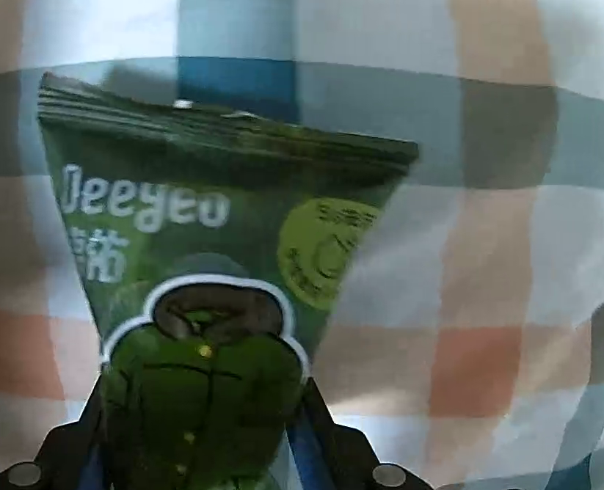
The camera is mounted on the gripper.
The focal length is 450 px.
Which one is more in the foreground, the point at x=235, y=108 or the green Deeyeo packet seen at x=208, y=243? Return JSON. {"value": "green Deeyeo packet seen at x=208, y=243"}
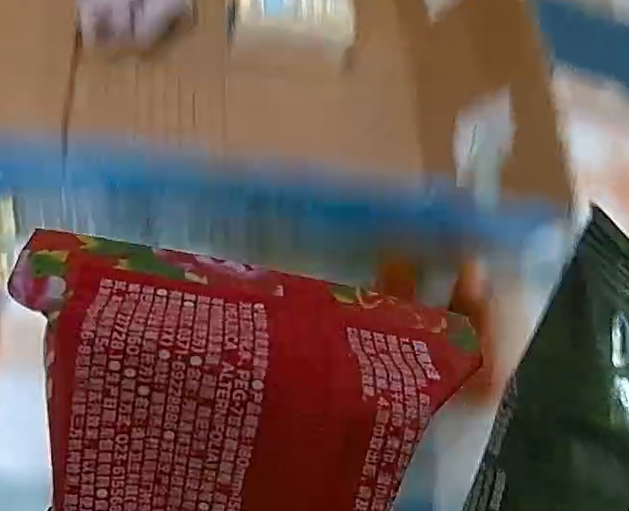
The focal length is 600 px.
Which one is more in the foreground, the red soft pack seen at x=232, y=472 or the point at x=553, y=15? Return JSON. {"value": "red soft pack seen at x=232, y=472"}
